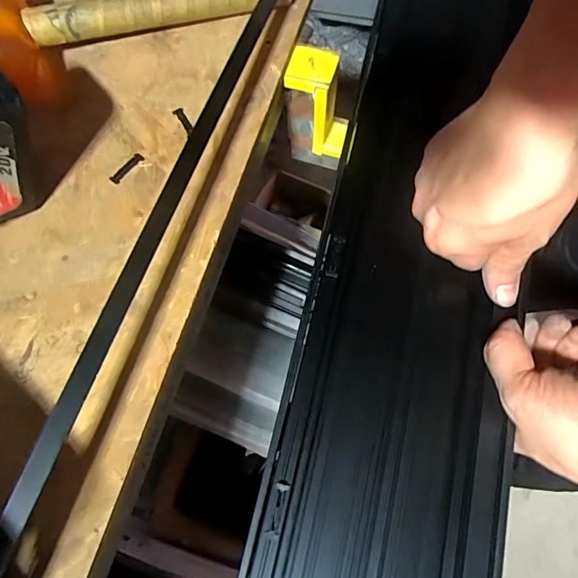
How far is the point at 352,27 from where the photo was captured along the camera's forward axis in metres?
1.483

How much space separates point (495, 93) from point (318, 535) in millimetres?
285

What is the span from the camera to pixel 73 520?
30.4cm

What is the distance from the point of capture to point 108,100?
0.407 m

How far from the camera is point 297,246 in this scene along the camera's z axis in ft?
2.632

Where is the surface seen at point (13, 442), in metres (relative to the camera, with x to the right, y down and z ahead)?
(-0.191, 0.106, 0.317)

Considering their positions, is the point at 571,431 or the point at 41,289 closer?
the point at 571,431

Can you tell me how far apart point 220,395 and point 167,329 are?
1.284 feet

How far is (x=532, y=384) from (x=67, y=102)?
42.5 cm

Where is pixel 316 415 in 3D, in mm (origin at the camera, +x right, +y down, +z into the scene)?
(19, 89, 320)

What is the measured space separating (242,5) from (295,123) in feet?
0.390

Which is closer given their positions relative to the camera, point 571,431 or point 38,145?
point 571,431

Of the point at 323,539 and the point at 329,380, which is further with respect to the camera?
the point at 329,380

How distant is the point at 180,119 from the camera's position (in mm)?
398

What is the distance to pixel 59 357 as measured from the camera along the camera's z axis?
1.105 feet

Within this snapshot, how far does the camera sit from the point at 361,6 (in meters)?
1.401

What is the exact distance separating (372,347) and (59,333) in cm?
23.4

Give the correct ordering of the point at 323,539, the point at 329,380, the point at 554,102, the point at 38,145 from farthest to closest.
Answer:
the point at 38,145
the point at 329,380
the point at 323,539
the point at 554,102

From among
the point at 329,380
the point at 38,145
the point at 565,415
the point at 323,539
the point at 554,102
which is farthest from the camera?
the point at 38,145

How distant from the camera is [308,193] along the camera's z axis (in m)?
1.166

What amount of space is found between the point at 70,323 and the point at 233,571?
0.548 meters

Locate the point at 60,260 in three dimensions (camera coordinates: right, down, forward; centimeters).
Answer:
(-17.9, -2.2, 35.9)

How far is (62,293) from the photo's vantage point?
1.154ft
